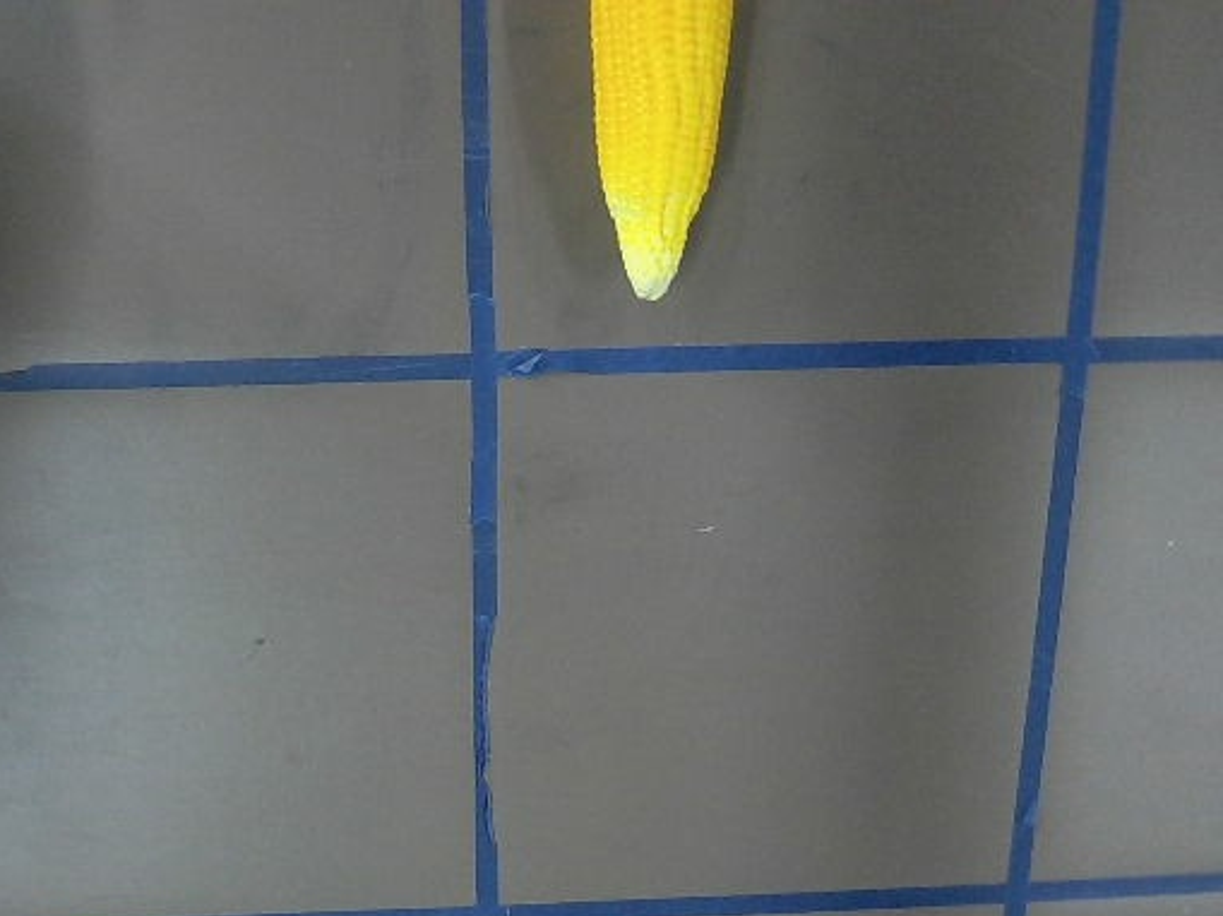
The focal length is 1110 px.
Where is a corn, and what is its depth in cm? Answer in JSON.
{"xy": [659, 49], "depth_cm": 36.7}
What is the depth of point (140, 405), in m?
0.431
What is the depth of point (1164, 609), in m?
0.468
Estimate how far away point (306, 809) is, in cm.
47.5
